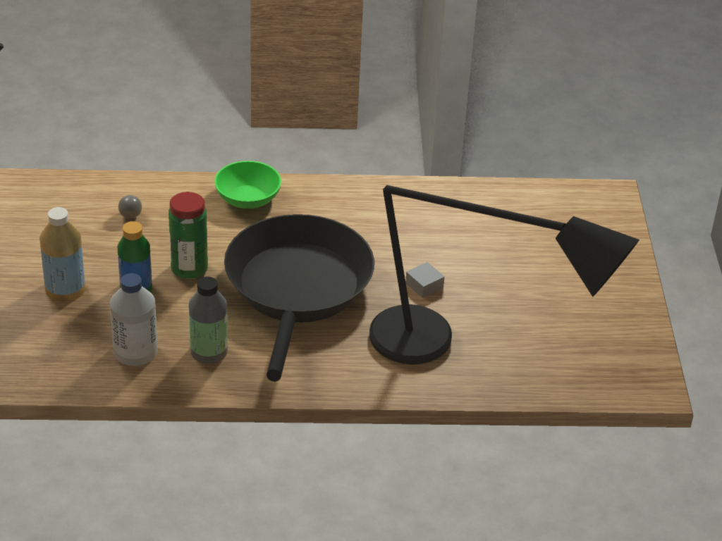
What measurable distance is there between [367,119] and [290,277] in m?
1.800

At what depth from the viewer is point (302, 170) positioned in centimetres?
425.8

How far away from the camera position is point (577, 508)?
3.423 m

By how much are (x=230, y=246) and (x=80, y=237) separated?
0.245m

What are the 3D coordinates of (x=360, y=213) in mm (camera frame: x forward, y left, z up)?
(2831, 1, 96)

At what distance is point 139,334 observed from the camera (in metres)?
2.489

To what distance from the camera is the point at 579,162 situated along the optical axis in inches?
170.51

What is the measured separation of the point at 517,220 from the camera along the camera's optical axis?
7.635 ft

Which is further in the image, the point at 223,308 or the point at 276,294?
the point at 276,294

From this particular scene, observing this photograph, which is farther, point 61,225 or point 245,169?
point 245,169

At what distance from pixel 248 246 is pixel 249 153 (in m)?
1.610

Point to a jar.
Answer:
(188, 235)

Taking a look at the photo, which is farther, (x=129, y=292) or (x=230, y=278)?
(x=230, y=278)

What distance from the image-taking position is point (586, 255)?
225.3 centimetres

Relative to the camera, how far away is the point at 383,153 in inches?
170.36

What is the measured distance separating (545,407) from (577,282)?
29.8 centimetres

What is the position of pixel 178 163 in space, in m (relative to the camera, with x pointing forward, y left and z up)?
(4.257, 0.466, 0.272)

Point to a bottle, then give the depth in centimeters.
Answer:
(62, 258), 257.4 centimeters

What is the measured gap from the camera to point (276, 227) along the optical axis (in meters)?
2.746
